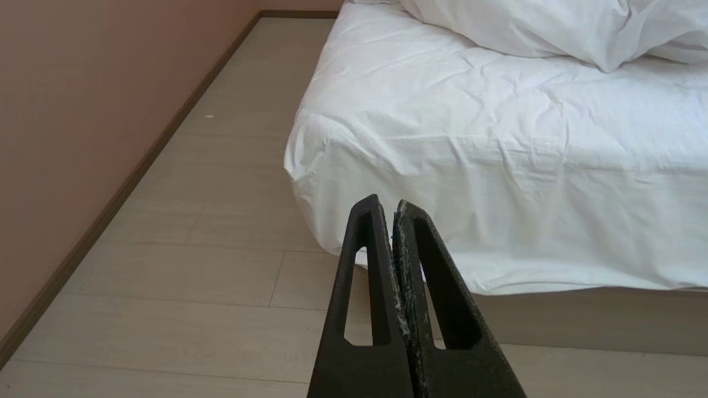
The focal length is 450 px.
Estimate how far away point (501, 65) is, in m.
0.749
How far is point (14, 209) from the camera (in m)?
1.010
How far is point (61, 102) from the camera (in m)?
1.130
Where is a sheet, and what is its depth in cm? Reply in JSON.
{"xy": [595, 178], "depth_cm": 63.7}
